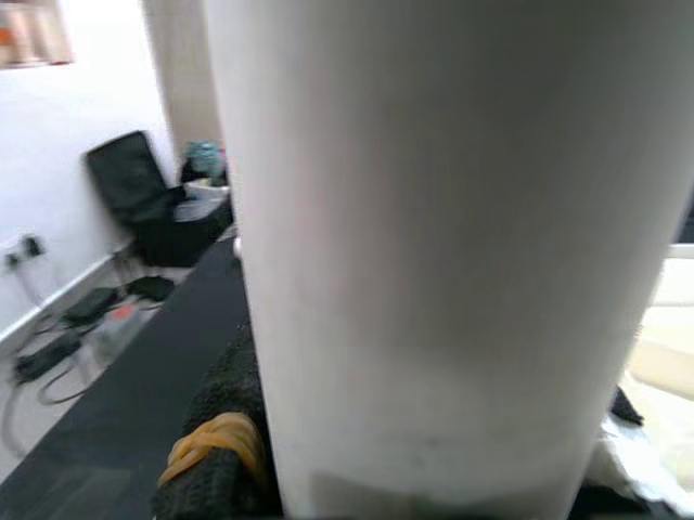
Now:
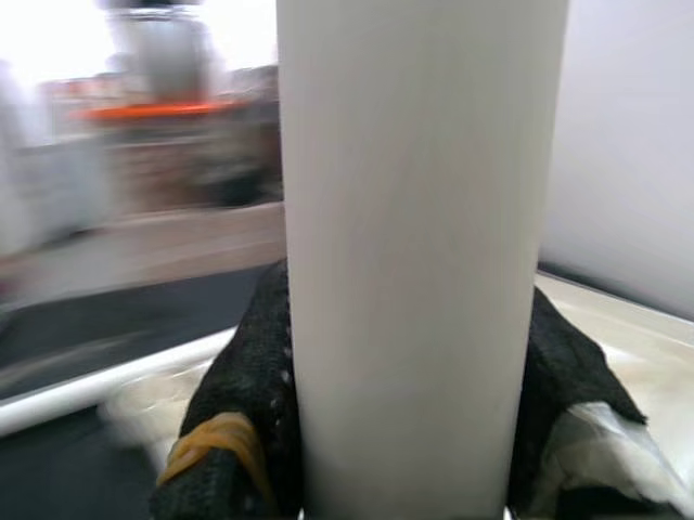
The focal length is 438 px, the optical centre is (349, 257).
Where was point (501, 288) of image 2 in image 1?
out of view
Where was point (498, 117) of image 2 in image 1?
out of view
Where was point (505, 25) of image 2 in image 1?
out of view
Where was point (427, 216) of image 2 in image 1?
out of view
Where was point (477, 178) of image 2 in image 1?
out of view
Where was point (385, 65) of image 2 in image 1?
out of view
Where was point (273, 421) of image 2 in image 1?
on the gripper
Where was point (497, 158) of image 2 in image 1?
out of view
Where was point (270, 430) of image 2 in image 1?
on the gripper
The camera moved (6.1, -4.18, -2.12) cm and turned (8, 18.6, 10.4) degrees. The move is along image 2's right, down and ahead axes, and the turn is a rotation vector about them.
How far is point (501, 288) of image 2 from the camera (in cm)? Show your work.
Match in image 1: out of view, so can't triangulate
Depth ≈ 5.5 cm
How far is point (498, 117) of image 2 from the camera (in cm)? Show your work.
Match in image 1: out of view, so can't triangulate
Depth ≈ 5.8 cm
